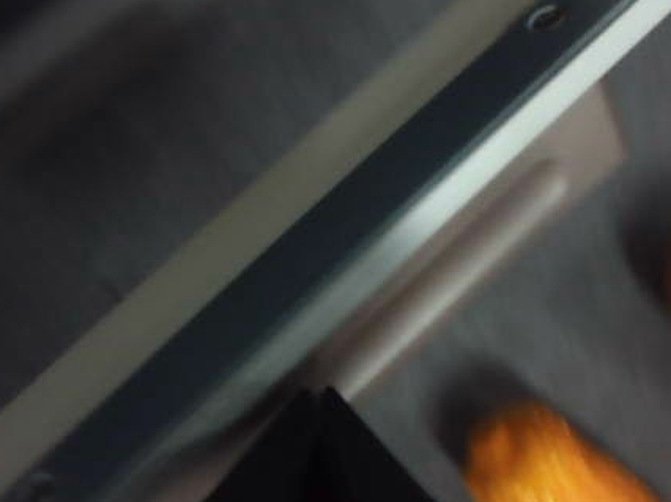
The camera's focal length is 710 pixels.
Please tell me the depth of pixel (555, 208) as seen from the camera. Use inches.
5.6 in
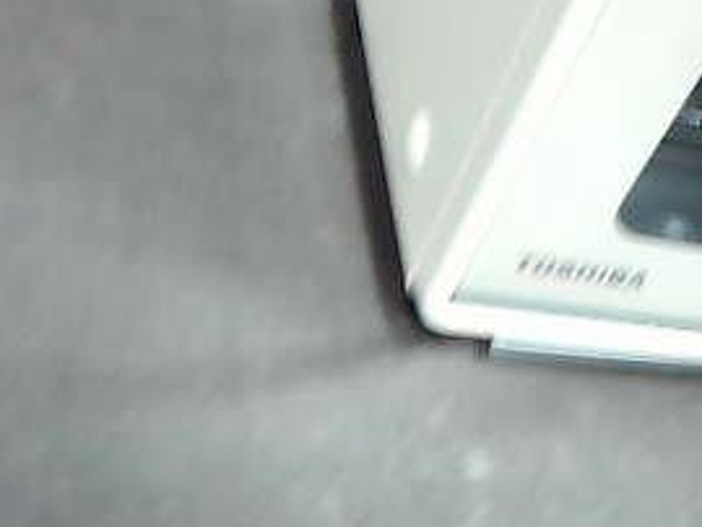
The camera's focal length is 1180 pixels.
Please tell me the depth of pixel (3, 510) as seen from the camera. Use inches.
11.7 in
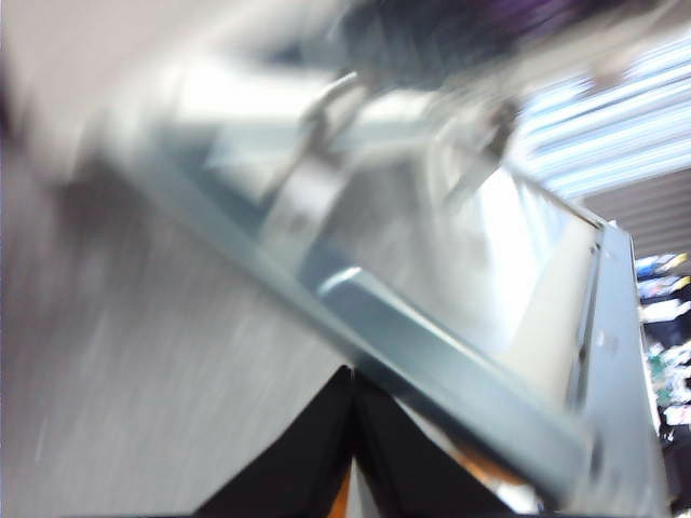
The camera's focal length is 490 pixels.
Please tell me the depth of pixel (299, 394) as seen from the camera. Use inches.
9.8 in
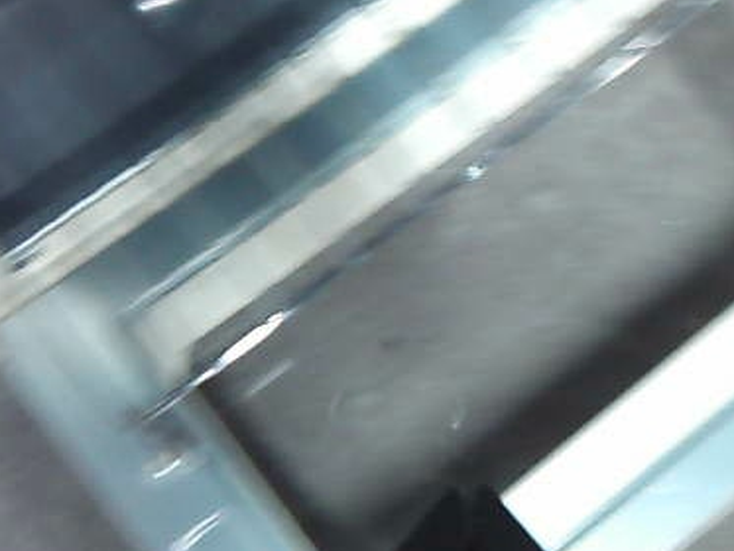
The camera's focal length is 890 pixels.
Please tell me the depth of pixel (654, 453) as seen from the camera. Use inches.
9.8 in
